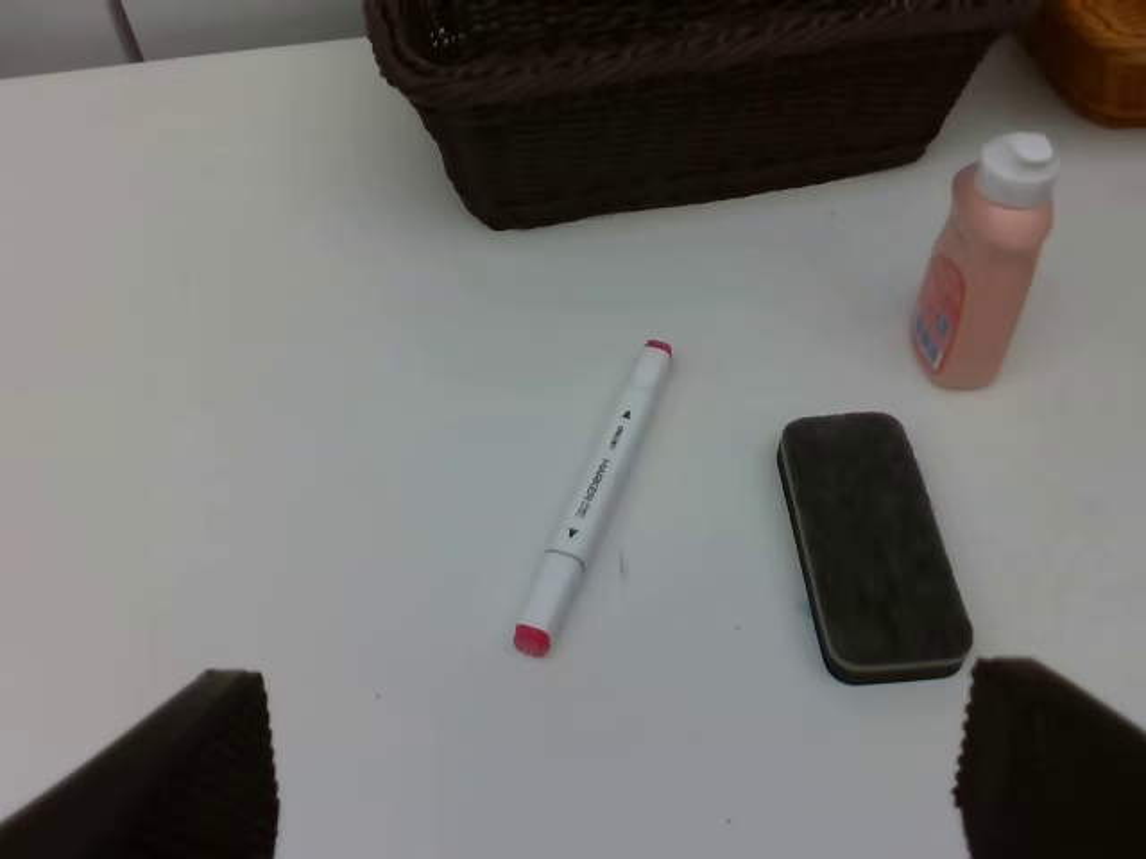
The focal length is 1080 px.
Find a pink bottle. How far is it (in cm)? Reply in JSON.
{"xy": [980, 269], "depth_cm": 43.0}
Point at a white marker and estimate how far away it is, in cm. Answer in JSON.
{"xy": [595, 500], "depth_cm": 44.8}
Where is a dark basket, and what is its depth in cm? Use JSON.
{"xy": [699, 108], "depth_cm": 50.2}
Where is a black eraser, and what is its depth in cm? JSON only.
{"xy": [872, 546], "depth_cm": 42.3}
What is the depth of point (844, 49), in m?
0.49
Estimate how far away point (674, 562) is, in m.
0.44
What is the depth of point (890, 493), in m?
0.44
